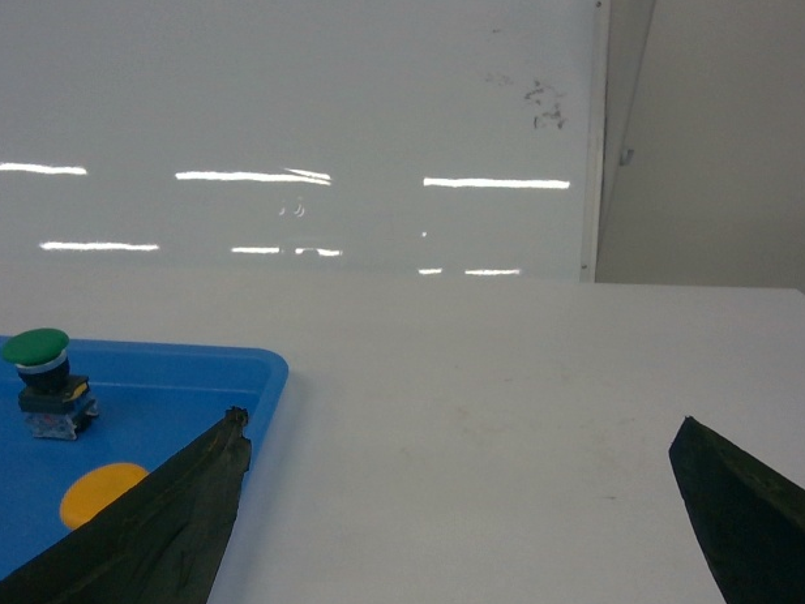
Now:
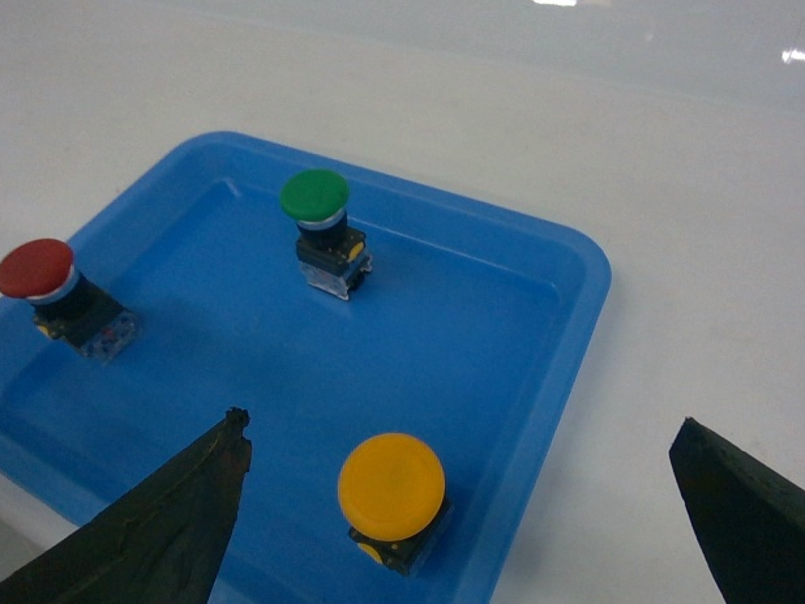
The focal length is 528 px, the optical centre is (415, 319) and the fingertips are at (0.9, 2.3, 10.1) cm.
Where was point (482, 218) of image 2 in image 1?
[192, 355]
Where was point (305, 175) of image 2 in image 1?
[26, 333]
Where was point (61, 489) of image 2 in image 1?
out of view
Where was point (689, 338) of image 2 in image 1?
[354, 404]
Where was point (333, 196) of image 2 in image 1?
[53, 341]
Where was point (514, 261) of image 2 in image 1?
[220, 382]
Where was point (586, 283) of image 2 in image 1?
[270, 379]
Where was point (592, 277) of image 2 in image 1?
[274, 373]
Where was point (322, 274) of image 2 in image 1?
[47, 418]
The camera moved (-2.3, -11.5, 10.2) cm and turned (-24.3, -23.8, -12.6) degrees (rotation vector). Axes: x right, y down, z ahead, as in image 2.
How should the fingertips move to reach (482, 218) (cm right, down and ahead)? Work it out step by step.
In image 1: (192, 355)
Lens distortion: small
Corrected for the turn = (192, 355) rotated by (24.3, 23.8, 12.6) degrees = (440, 101)
Disparity in y = 101 - 218 = -117 px
Pixels from centre = 101 - 319 = -218 px
Depth = (focal length × move down - pixels from centre × move ahead) / disparity = (528 × (-11.5) - (-218) × 10.2) / (-117) = (-6072 - (-2223.6)) / (-117) = -3848.4 / (-117) = 32.9 cm
Right of the camera = (x - centre x) × depth / focal length = (482 - 415) × 32.9 / 528 = 4.2 cm
Down from the camera = (y - centre y) × depth / focal length = (218 - 319) × 32.9 / 528 = -6.3 cm
Offset = (right, down, depth) - fingertips = (4.2, -6.3, 32.9) - (0.9, 2.3, 10.1) = (3.3, -8.6, 22.8) cm
Would the fingertips close on that exact spot? no
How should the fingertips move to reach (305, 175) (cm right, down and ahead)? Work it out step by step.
In image 1: (26, 333)
Lens distortion: small
Corrected for the turn = (26, 333) rotated by (24.3, 23.8, 12.6) degrees = (305, 57)
Disparity in y = 57 - 175 = -118 px
Pixels from centre = 57 - 319 = -262 px
Depth = (focal length × move down - pixels from centre × move ahead) / disparity = (528 × (-11.5) - (-262) × 10.2) / (-118) = (-6072 - (-2672.4)) / (-118) = -3399.6 / (-118) = 28.8 cm
Right of the camera = (x - centre x) × depth / focal length = (305 - 415) × 28.8 / 528 = -6.0 cm
Down from the camera = (y - centre y) × depth / focal length = (175 - 319) × 28.8 / 528 = -7.9 cm
Offset = (right, down, depth) - fingertips = (-6.0, -7.9, 28.8) - (0.9, 2.3, 10.1) = (-6.9, -10.2, 18.7) cm
Would the fingertips close on that exact spot? no
